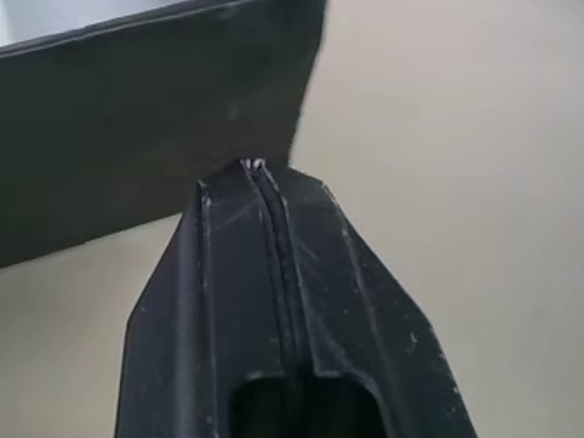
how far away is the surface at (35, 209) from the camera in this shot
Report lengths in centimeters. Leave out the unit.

14.4

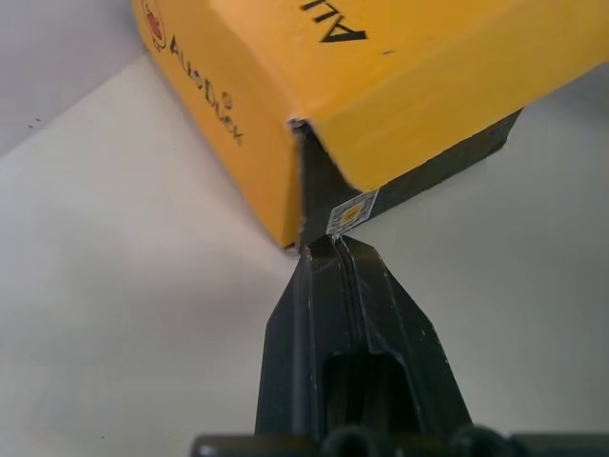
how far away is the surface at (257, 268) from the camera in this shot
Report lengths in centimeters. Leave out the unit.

14.1

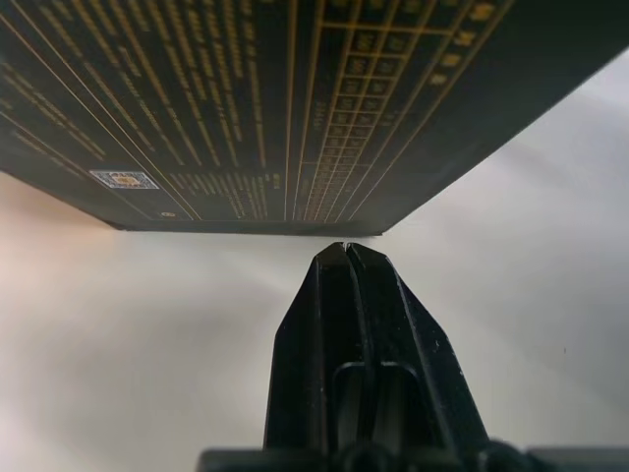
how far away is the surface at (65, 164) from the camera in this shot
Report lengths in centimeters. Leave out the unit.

10.2

